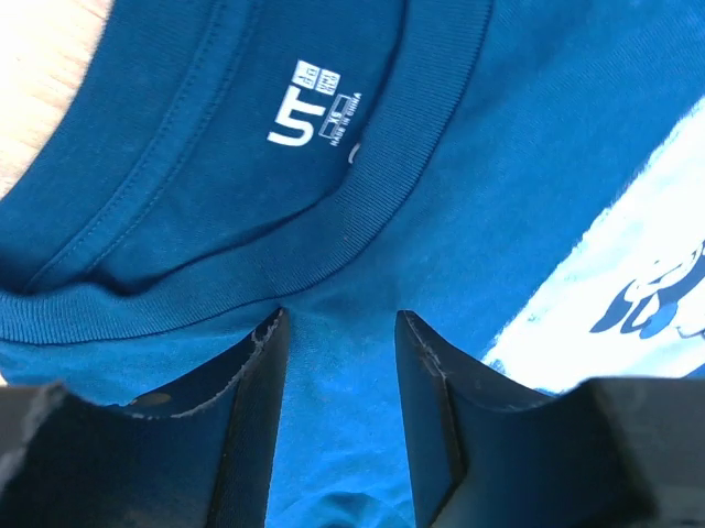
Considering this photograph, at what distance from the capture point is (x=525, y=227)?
0.155 metres

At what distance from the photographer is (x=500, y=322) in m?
0.183

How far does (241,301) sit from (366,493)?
0.159 m

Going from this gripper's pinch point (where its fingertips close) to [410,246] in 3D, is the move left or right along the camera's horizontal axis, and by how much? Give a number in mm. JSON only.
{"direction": "right", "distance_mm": 22}

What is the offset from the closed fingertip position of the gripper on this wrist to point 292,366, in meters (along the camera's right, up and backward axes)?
(-0.020, -0.020, -0.014)

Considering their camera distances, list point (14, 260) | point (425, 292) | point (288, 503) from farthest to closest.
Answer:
point (288, 503) > point (425, 292) > point (14, 260)

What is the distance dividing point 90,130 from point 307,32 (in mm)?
55

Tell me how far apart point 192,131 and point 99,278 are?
0.052 metres

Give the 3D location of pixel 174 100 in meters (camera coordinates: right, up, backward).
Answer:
(-0.042, 0.039, -0.100)

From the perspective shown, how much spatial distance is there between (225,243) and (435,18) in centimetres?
8.2

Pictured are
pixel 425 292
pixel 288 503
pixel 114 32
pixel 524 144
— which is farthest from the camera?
pixel 288 503

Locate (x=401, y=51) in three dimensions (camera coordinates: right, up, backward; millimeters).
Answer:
(12, 54, -107)

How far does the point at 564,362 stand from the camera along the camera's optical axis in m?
0.214

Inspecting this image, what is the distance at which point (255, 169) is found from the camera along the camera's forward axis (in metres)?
0.116

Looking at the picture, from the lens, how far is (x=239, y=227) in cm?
12.5

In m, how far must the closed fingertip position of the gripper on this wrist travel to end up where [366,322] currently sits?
0.012

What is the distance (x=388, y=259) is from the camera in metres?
0.143

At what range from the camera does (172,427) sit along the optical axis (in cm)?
4.9

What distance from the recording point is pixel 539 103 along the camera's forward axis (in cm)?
12.7

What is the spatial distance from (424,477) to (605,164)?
122mm

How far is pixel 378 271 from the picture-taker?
145 mm

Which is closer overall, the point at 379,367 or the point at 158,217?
the point at 158,217

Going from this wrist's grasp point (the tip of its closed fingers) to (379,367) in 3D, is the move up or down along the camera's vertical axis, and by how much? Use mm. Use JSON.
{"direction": "down", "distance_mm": 23}

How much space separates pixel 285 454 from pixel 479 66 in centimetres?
17.1

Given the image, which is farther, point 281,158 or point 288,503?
point 288,503

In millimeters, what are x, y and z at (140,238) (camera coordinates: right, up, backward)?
(-59, 8, -118)

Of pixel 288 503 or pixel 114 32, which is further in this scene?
pixel 288 503
